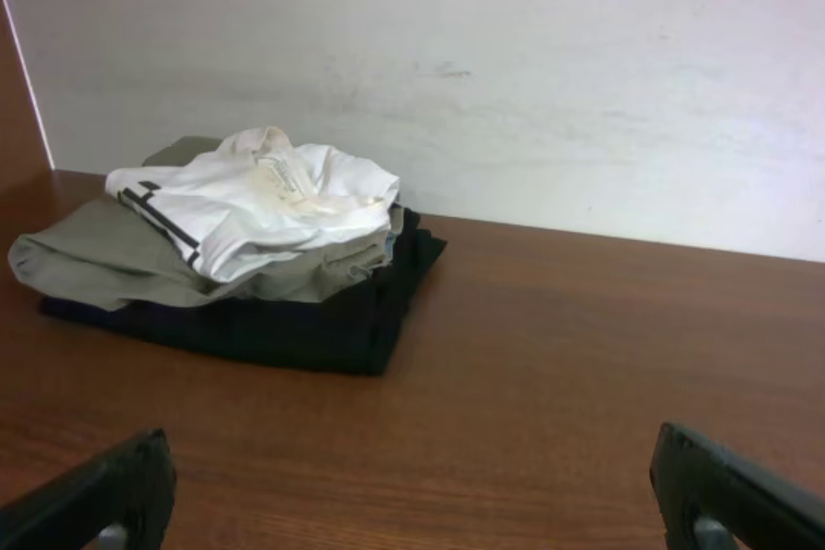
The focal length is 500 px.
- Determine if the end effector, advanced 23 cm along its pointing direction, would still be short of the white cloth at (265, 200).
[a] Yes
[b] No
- [a] Yes
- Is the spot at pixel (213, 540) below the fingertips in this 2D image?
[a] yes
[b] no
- [a] yes
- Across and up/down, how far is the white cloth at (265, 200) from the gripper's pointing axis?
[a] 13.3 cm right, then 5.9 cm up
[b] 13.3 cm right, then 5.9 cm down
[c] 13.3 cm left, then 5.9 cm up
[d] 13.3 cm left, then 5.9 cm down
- [d] 13.3 cm left, then 5.9 cm down
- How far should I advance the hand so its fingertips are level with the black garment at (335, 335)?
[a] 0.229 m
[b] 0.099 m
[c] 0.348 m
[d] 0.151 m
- [a] 0.229 m
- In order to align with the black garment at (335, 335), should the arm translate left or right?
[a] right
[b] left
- [b] left
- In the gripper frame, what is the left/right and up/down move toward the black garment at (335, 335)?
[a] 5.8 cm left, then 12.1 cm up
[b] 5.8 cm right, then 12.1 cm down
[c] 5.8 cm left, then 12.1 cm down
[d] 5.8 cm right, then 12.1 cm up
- [c] 5.8 cm left, then 12.1 cm down
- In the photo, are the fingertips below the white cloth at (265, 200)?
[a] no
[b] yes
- [b] yes
